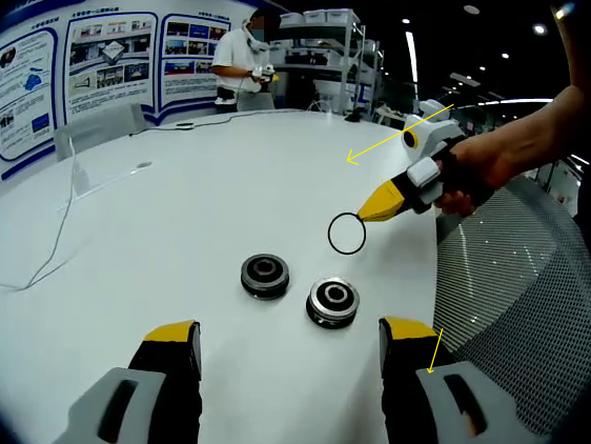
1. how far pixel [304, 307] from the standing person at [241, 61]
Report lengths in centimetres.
About 160.0 cm.
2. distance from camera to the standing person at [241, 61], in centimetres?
About 120.6 cm.
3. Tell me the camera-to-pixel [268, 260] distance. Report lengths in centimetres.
About 19.5 cm.
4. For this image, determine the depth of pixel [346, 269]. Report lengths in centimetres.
About 22.3 cm.
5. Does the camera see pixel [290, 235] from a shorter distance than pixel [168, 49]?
Yes.
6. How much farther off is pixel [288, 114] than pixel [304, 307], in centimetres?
About 115.4 cm.
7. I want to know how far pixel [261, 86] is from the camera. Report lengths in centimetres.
About 148.4 cm.
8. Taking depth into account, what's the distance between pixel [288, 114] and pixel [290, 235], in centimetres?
About 128.9 cm.
